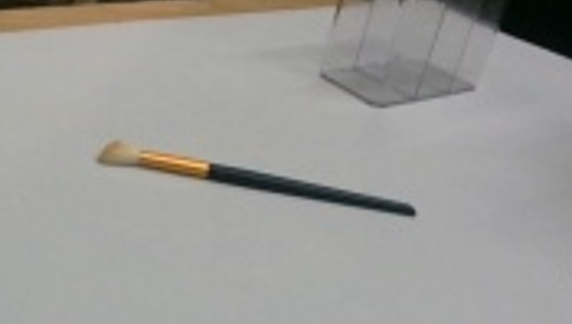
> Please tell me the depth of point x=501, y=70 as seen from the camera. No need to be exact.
~650 millimetres
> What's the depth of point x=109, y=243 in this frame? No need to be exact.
~297 millimetres
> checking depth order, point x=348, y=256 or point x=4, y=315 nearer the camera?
point x=4, y=315
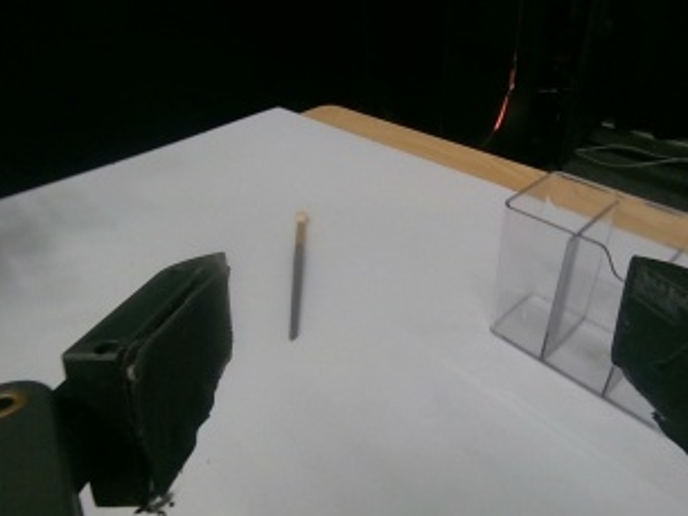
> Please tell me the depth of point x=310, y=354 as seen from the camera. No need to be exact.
~332 millimetres
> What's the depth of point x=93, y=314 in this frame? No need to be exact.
~383 millimetres
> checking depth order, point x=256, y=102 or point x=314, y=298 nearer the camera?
point x=314, y=298
